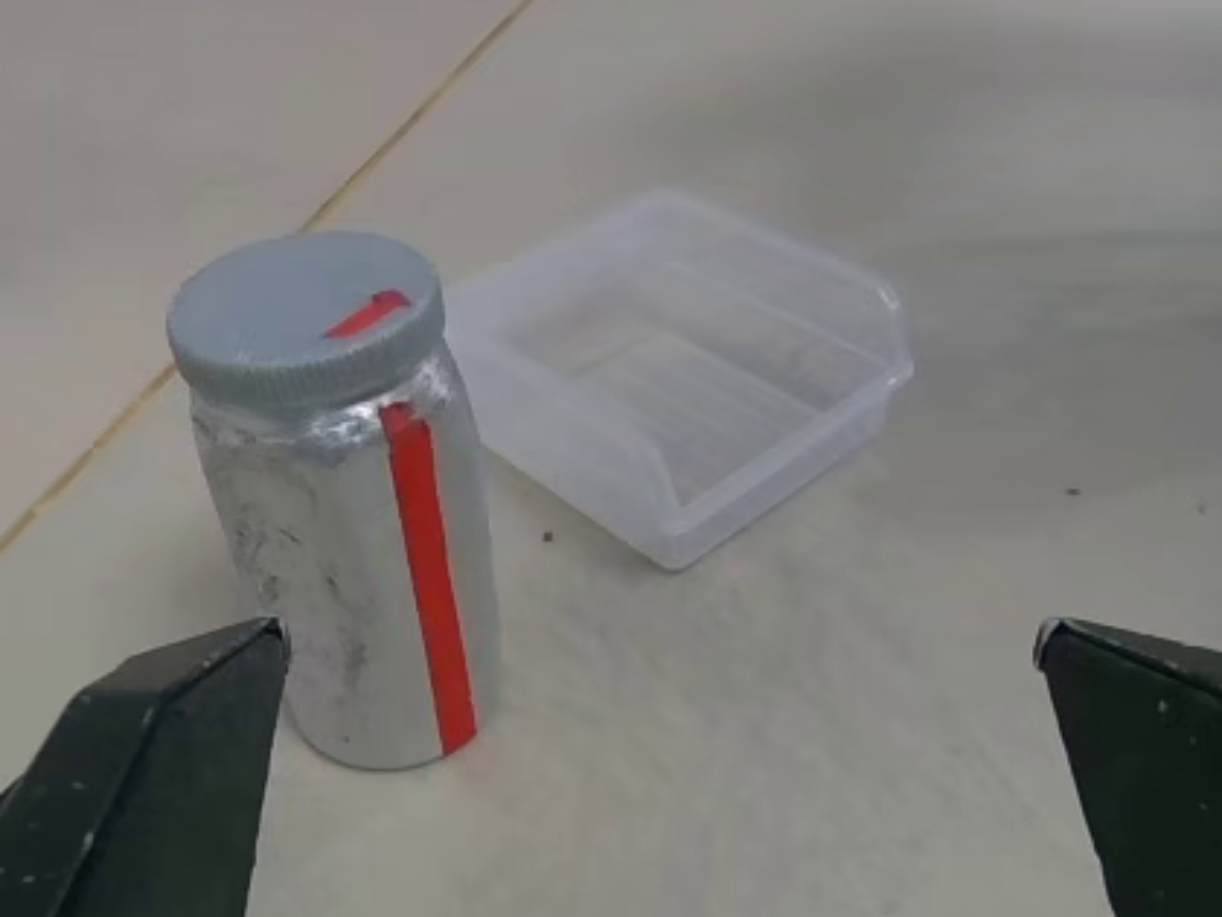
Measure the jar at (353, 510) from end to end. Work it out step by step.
True size ≈ 11.4 cm
Opposite edges: (285, 235), (417, 764)
Size in pixels = sqrt((417 - 285)^2 + (764 - 235)^2) = 545 px
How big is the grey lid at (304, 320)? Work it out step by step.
True size ≈ 4.7 cm
Opposite edges: (171, 337), (439, 303)
Size in pixels = sqrt((439 - 171)^2 + (337 - 303)^2) = 270 px
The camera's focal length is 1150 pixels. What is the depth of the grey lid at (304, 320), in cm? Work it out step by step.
Distance = focal length * true size / size in pixels = 1150 * 4.7 / 270 = 20.0 cm
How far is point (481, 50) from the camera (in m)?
0.577
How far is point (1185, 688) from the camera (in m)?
0.081
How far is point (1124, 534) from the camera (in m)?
0.294
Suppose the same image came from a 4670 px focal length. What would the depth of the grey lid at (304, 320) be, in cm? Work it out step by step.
Distance = focal length * true size / size in pixels = 4670 * 4.7 / 270 = 81.3 cm
